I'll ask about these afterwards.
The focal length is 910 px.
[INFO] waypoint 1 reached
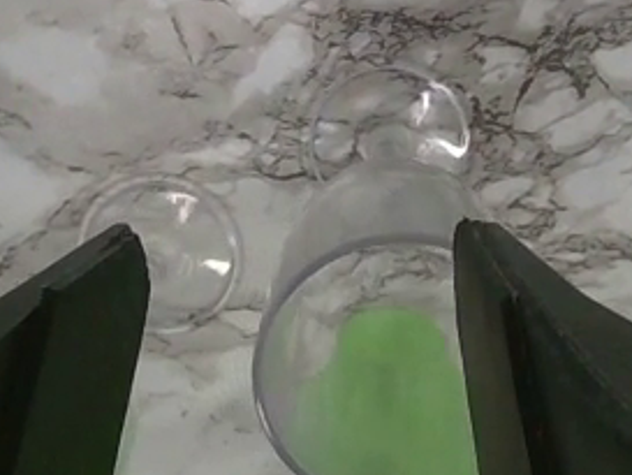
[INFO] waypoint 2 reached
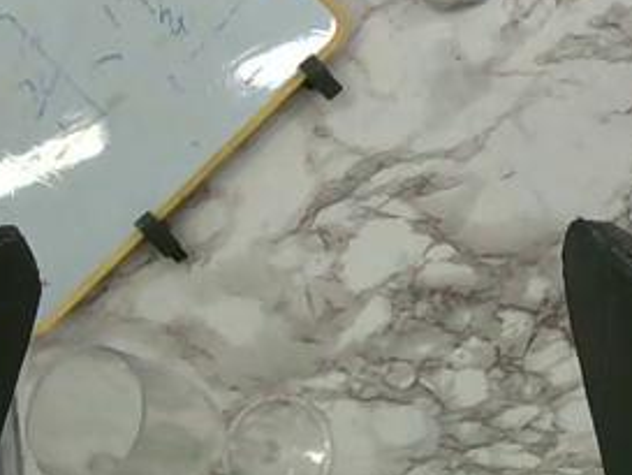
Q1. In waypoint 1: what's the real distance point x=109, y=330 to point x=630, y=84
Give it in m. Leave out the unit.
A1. 0.28

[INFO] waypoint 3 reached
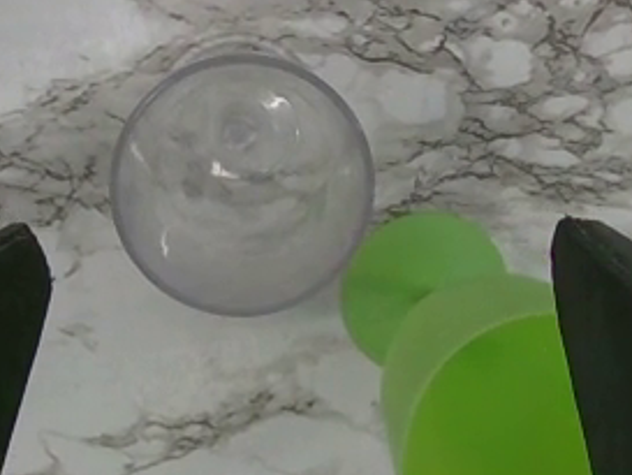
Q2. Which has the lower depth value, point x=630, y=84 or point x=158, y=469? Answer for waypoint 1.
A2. point x=630, y=84

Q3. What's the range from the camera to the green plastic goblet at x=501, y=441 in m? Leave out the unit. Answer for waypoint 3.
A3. 0.25

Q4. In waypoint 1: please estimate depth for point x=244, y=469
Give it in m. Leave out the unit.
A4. 0.41

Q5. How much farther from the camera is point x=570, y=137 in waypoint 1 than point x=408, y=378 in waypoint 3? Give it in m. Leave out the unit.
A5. 0.10

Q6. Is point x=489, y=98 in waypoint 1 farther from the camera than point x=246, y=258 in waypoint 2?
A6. no

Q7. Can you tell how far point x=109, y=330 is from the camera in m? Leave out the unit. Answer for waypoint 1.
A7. 0.13

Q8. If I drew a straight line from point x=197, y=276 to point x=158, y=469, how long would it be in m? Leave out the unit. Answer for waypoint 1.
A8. 0.09

